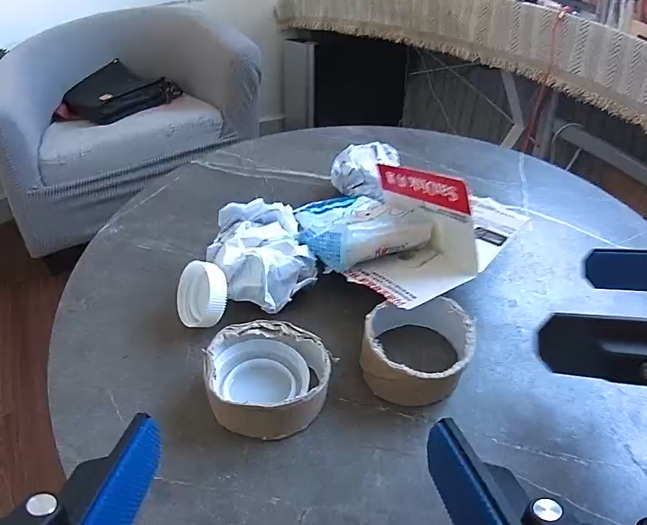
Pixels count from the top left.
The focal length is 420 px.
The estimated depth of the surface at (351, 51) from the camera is 146.5 cm.
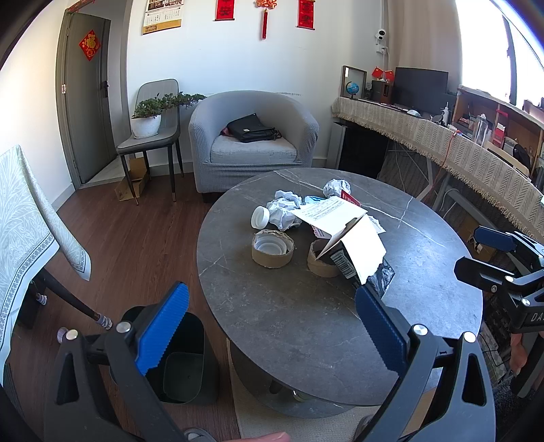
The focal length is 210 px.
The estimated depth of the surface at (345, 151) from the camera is 150.2 cm.
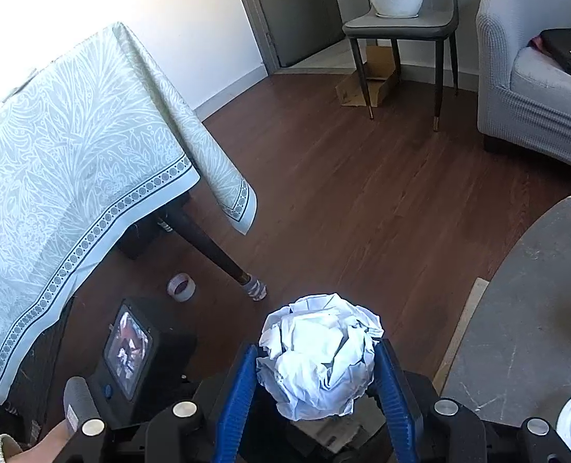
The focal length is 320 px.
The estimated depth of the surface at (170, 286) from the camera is 93.6 cm.
